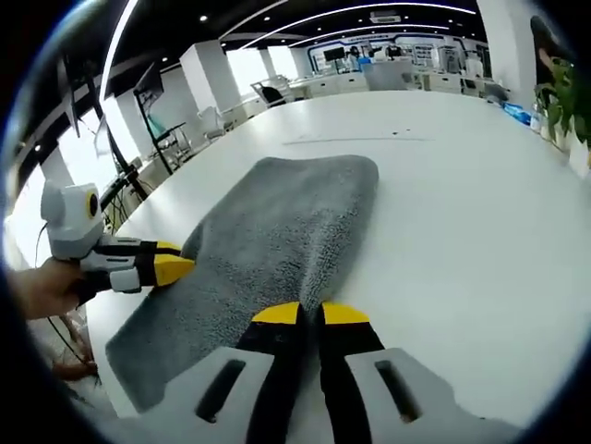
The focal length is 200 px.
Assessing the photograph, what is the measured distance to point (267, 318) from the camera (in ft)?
0.286

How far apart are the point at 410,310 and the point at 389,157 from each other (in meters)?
0.210

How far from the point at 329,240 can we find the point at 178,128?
1.930m

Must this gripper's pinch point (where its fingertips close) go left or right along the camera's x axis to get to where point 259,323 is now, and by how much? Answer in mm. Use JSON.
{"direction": "left", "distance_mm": 33}

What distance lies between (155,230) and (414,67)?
2677 millimetres

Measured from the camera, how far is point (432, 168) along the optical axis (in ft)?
0.678

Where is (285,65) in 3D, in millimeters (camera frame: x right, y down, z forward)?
(-639, -5026, 5099)

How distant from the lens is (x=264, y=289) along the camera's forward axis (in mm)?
135

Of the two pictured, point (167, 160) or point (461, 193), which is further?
point (167, 160)

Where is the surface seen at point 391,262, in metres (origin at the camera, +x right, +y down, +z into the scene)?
(0.066, 0.035, 0.138)

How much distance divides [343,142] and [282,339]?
1.055 feet

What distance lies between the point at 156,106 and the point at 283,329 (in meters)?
5.127

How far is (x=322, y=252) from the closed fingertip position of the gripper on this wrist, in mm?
33

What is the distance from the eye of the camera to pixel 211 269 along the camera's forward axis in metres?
0.156

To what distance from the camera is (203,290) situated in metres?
0.141

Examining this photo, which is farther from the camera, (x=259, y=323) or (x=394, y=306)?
(x=394, y=306)

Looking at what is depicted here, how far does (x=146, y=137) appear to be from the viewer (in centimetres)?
302.8

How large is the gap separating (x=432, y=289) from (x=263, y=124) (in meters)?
0.701

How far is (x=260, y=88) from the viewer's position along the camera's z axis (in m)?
2.092

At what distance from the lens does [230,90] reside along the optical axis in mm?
3623

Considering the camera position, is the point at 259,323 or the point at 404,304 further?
the point at 404,304

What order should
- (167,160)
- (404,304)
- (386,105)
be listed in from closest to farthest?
(404,304) → (386,105) → (167,160)

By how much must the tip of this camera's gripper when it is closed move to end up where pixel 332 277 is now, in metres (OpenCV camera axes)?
(0.008, -0.013, 0.004)

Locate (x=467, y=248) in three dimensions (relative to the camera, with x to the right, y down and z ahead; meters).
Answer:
(0.135, 0.027, 0.119)

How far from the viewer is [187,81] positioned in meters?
3.158

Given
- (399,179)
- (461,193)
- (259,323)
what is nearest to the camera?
(259,323)

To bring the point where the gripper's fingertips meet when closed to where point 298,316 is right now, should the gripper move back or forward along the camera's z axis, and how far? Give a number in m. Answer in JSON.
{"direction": "back", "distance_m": 0.033}
